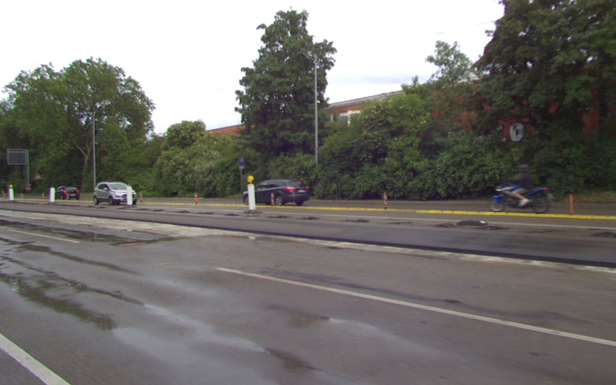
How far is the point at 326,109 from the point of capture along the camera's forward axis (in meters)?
40.1

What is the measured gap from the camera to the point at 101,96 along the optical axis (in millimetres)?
57549

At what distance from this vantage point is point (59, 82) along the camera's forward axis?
55324mm

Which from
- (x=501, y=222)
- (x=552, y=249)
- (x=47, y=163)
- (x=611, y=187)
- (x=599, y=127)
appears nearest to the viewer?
(x=552, y=249)

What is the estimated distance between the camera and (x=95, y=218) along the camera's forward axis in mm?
20043

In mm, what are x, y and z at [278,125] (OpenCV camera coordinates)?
(-2155, -4771, 32796)

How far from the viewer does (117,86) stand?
191 feet

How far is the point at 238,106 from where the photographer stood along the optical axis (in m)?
36.3

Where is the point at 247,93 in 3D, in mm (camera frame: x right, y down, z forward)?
(-5060, -8138, 37486)

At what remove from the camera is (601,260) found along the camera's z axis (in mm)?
7307

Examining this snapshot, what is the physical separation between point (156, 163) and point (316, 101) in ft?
64.3

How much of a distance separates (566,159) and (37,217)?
25.3m

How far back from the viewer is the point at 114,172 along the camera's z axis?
2247 inches

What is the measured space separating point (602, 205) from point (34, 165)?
266ft

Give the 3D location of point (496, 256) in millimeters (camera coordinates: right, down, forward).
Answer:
(3487, 1156, 8189)

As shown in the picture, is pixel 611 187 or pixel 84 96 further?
pixel 84 96

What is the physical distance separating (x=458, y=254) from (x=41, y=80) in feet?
195

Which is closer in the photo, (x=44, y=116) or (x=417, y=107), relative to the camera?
(x=417, y=107)

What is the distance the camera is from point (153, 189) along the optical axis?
1965 inches

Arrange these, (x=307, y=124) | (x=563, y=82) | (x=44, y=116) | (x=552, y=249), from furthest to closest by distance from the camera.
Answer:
(x=44, y=116)
(x=307, y=124)
(x=563, y=82)
(x=552, y=249)

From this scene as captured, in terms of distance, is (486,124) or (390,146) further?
(390,146)

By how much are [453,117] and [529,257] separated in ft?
62.2

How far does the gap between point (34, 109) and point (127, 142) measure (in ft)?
36.1
